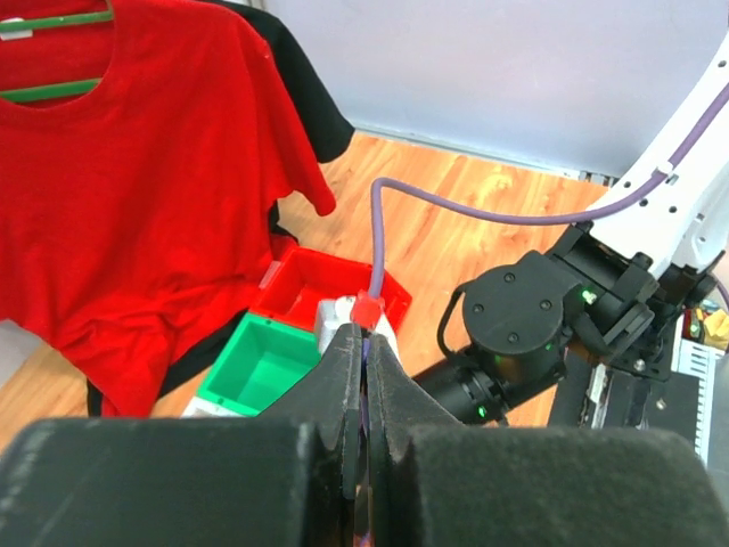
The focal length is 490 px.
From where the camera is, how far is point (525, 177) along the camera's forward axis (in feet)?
2.743

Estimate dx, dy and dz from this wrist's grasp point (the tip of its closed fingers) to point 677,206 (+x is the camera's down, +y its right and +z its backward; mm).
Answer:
(-65, 209, -176)

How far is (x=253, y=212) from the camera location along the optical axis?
65.1 cm

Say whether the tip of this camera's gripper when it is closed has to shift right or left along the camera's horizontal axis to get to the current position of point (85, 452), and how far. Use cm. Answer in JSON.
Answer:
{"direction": "left", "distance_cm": 1.9}

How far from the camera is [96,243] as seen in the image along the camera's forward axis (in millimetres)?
622

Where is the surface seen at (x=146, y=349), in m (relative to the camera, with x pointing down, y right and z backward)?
(0.101, -0.291, -0.653)

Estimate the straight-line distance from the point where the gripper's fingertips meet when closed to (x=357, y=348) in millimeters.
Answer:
27

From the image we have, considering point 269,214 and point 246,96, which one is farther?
point 269,214

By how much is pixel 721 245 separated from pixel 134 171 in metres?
0.657

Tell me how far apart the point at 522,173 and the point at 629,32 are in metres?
0.250

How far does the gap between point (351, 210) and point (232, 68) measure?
1.108 feet

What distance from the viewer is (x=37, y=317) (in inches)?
24.66

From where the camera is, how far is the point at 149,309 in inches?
26.46

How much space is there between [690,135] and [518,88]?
0.560 m

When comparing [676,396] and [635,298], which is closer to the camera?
[635,298]

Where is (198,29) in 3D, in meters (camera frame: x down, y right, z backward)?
(-0.250, -0.170, -0.503)

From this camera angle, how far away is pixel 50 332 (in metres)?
0.642

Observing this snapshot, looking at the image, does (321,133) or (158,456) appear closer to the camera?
(158,456)

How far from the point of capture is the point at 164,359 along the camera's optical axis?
2.163ft

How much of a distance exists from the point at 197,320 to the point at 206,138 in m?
0.261

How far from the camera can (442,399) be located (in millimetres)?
342

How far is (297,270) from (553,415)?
1.266 ft

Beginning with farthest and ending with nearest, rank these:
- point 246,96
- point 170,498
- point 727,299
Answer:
1. point 727,299
2. point 246,96
3. point 170,498

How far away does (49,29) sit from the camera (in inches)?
18.20

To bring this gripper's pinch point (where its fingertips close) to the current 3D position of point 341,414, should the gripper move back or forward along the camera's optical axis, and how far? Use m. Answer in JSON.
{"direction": "back", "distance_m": 0.067}

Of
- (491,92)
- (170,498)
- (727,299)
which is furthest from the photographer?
(491,92)

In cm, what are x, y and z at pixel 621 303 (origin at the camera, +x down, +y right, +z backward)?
(2.1, 17.4, -33.1)
